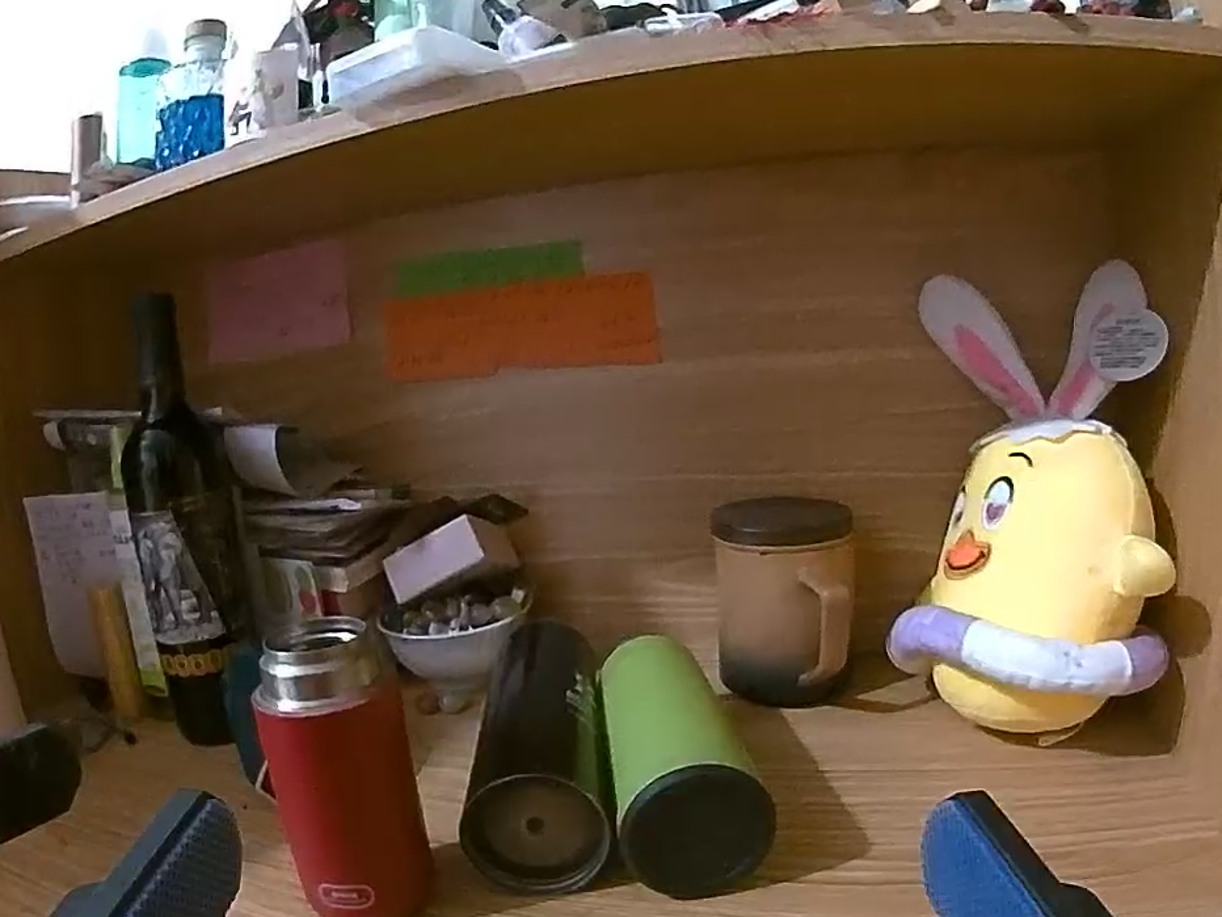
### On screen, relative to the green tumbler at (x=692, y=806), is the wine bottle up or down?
Up

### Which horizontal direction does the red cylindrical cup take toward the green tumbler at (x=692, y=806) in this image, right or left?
Right

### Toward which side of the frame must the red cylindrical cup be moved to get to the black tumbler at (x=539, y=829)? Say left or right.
Right

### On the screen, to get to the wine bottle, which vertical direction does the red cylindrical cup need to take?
Up

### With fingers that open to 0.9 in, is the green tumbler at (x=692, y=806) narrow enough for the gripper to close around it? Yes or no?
No

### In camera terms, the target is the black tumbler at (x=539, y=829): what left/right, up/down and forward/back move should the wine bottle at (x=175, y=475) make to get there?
9.2 in right, 6.8 in down, 4.7 in back

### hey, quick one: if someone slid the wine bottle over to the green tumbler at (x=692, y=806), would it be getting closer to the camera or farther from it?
Closer

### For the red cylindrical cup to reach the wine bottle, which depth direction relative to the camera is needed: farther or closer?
Farther

